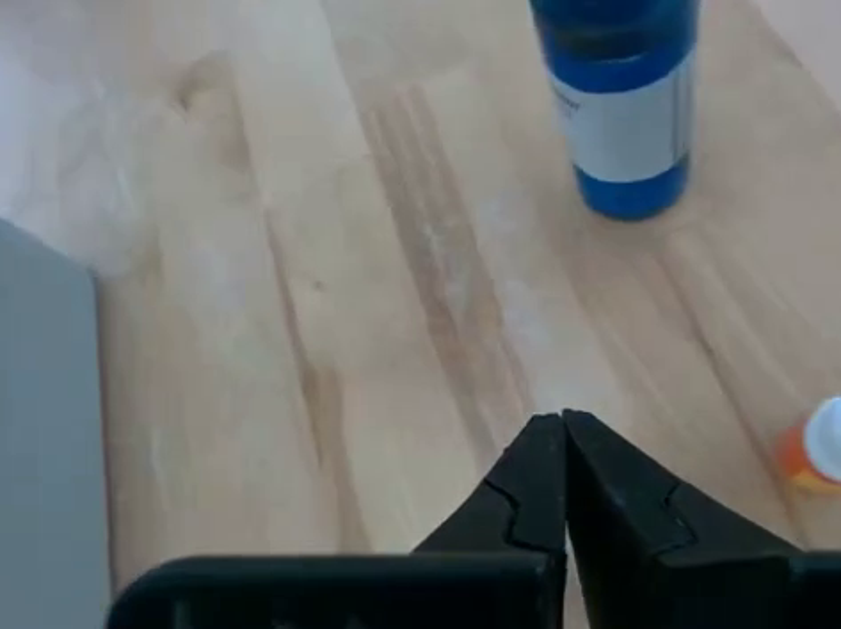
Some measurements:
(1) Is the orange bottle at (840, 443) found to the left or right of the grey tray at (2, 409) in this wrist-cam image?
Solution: right
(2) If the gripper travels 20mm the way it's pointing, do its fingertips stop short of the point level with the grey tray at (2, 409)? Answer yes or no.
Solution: yes
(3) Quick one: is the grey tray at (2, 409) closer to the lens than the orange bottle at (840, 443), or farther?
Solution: farther
